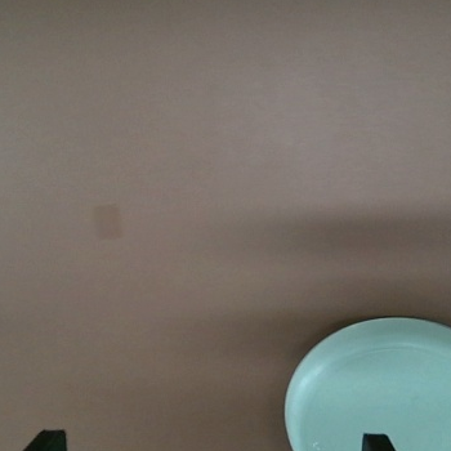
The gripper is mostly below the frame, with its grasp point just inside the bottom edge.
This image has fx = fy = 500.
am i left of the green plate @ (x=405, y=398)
Yes
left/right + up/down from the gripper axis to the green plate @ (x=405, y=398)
Right 128 millimeters / down 64 millimeters
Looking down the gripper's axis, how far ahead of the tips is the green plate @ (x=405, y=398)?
205 millimeters
